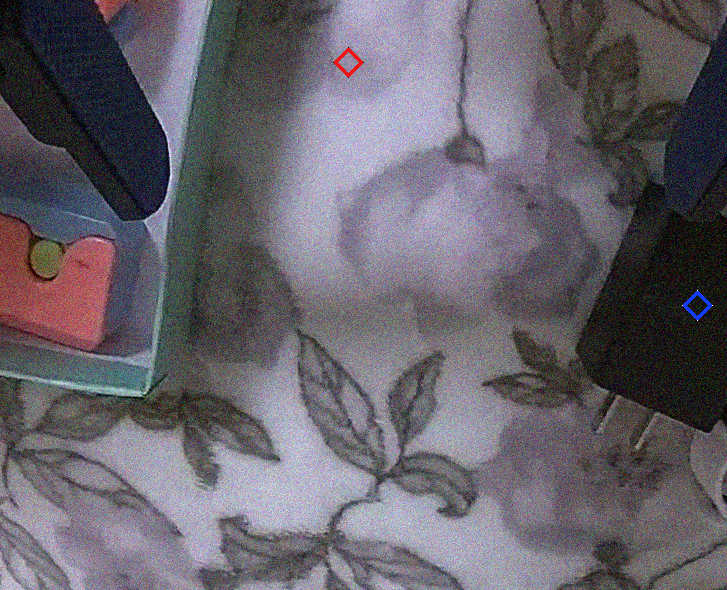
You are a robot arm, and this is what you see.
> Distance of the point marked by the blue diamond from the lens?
5.5 in
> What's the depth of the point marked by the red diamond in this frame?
6.3 in
